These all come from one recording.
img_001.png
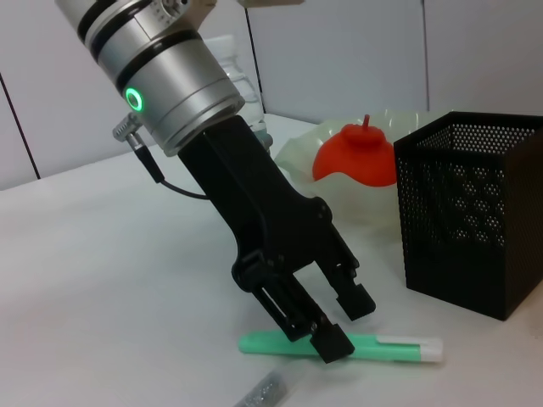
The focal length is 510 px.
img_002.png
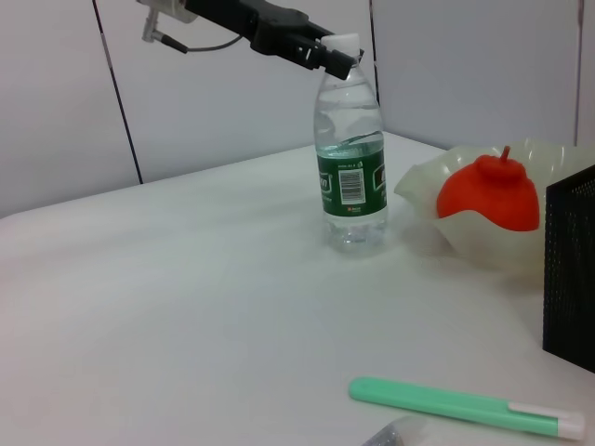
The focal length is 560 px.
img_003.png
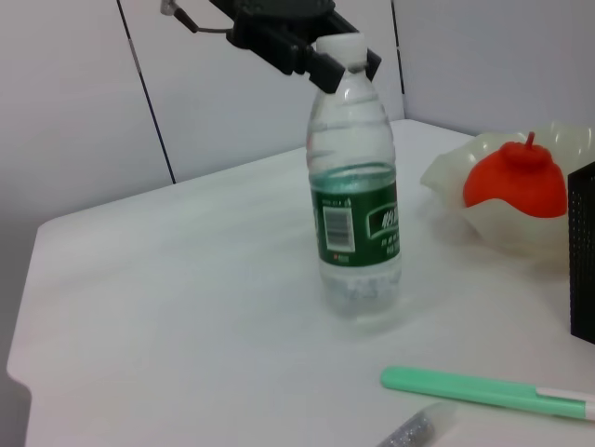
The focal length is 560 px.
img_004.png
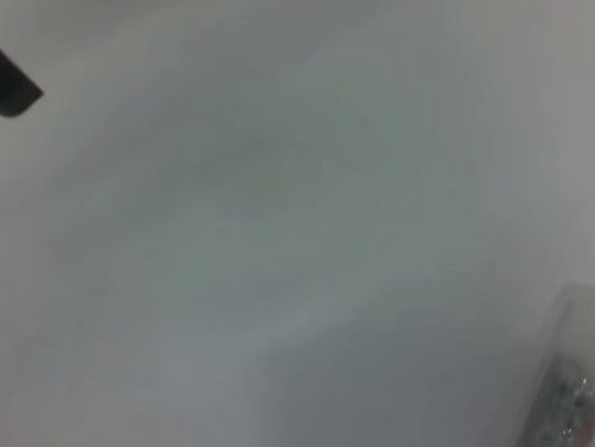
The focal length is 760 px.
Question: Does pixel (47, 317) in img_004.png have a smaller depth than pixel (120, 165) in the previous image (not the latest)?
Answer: yep

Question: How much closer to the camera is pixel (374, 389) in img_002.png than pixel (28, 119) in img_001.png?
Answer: 45 centimeters

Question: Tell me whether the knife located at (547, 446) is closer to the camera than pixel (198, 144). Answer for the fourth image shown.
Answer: yep

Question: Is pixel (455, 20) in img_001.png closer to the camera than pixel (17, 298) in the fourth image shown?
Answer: nope

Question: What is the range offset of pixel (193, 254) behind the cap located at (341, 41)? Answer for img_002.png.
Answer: 11 centimeters

